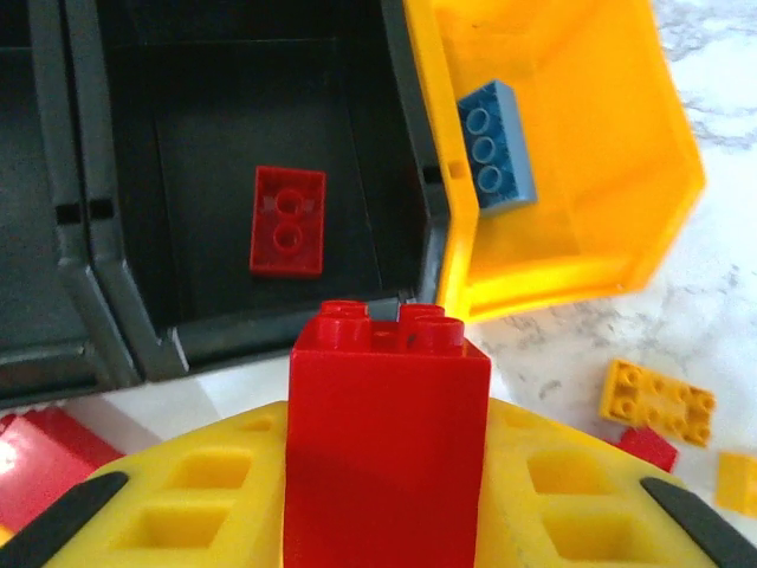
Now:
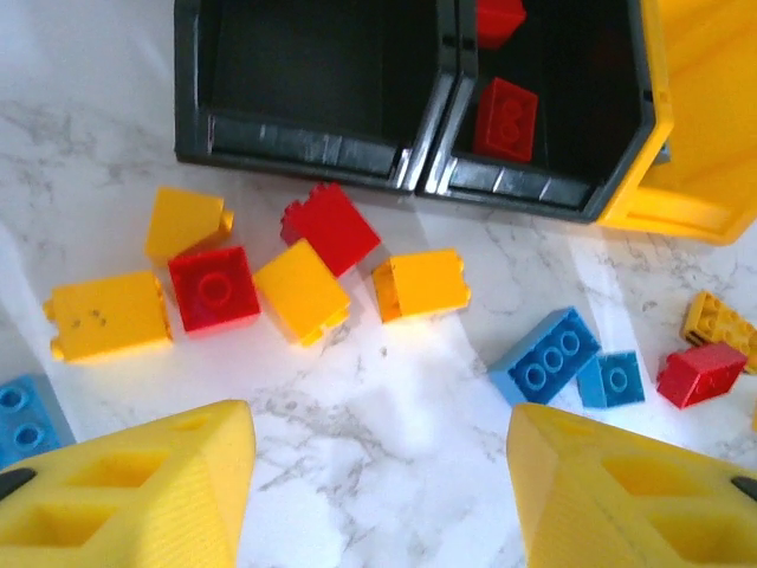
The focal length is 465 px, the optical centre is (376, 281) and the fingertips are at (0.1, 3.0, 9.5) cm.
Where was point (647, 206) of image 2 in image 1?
[495, 292]
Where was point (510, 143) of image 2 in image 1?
[291, 255]
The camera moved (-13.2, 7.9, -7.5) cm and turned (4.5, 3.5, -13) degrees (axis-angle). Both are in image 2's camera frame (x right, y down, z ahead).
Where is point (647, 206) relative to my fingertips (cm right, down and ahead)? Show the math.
Same point in image 1: (495, 292)
Lens distortion: small
With the camera's turn undone = (495, 292) rotated by (-4.5, -3.5, 13) degrees = (457, 351)
Disparity in x = 457 - 647 = -190 px
Pixels from centre = 457 - 376 = 81 px
Depth = (focal length * move right - pixels from centre * move ahead) / disparity = (465 * (-13.2) - 81 * (-7.5)) / (-190) = (-6138 - (-607.5)) / (-190) = -5530.5 / (-190) = 29.1 cm
Right of the camera: about 17.1 cm
Down from the camera: about -4.8 cm
Offset = (right, down, depth) - fingertips = (17.1, -4.8, 29.1) - (0.1, 3.0, 9.5) = (17.0, -7.8, 19.6) cm
Is that point where the fingertips would close? no
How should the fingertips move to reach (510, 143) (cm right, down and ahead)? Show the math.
Same point in image 1: (291, 255)
Lens distortion: small
With the camera's turn undone = (291, 255) rotated by (-4.5, -3.5, 13) degrees = (266, 269)
Disparity in x = 266 - 510 = -244 px
Pixels from centre = 266 - 376 = -110 px
Depth = (focal length * move right - pixels from centre * move ahead) / disparity = (465 * (-13.2) - (-110) * (-7.5)) / (-244) = (-6138 - 825) / (-244) = -6963 / (-244) = 28.5 cm
Right of the camera = (x - centre x) * depth / focal length = (510 - 376) * 28.5 / 465 = 8.2 cm
Down from the camera = (y - centre y) * depth / focal length = (143 - 281) * 28.5 / 465 = -8.5 cm
Offset = (right, down, depth) - fingertips = (8.2, -8.5, 28.5) - (0.1, 3.0, 9.5) = (8.1, -11.5, 19.0) cm
Is that point where the fingertips would close? no
